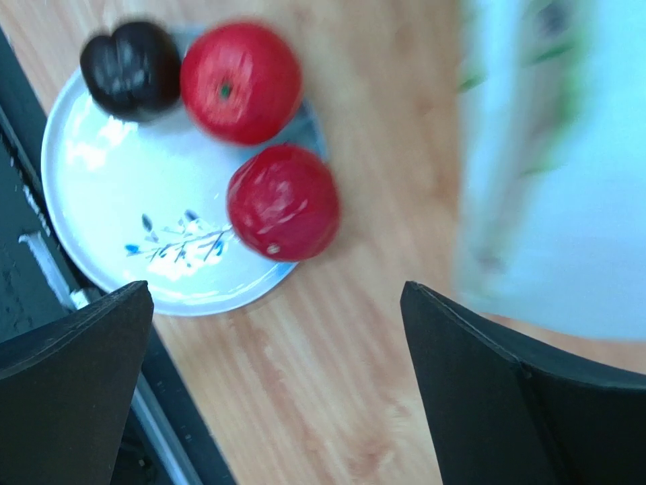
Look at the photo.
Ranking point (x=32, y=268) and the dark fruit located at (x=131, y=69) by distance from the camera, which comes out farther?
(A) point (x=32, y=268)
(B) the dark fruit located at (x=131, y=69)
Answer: A
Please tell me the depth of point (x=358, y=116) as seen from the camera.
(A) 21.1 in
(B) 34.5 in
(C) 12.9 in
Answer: C
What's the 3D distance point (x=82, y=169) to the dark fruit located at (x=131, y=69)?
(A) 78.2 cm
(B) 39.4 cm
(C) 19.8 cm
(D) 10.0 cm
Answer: D
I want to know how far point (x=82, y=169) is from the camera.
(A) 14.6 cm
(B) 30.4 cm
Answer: B
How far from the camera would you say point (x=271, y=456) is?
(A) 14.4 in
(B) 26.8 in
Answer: A
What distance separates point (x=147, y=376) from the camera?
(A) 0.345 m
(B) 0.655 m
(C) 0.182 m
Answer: A
